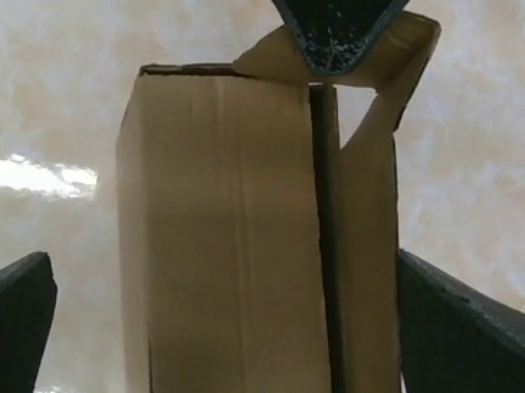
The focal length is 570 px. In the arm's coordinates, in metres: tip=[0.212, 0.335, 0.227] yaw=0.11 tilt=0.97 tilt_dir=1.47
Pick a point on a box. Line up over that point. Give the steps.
Box: pixel (258, 226)
Where the gripper would land: (192, 262)
Error right in the picture ~ 0.021 m
Error up in the picture ~ 0.012 m
Picture right, in the arm's axes = (cos(yaw), sin(yaw)) = (cos(0.11), sin(0.11)) = (0.994, 0.110)
Picture up, in the arm's axes = (-sin(yaw), cos(yaw)) = (-0.110, 0.994)
Move = error right * picture right + error up * picture up = 0.021 * (0.994, 0.110) + 0.012 * (-0.110, 0.994) = (0.020, 0.014) m
Goal = tip + move = (0.212, 0.335) + (0.020, 0.014) = (0.232, 0.349) m
Distance to move = sqrt(0.020**2 + 0.014**2) = 0.024 m
Already lined up (within 0.02 m)? 0.024 >= 0.02, so no
